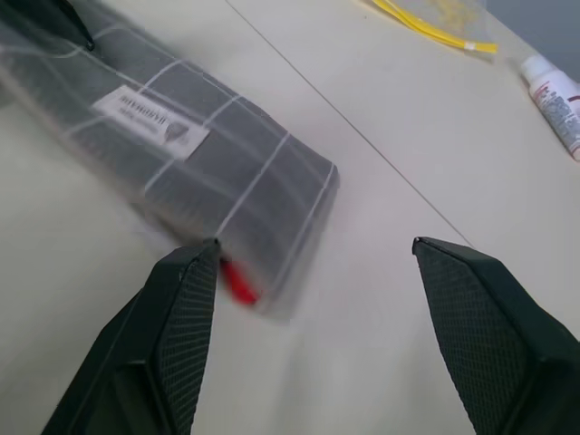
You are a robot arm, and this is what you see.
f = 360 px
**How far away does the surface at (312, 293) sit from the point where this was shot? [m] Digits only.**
0.212

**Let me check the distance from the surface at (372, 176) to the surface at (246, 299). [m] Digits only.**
0.152

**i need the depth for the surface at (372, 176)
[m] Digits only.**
0.288

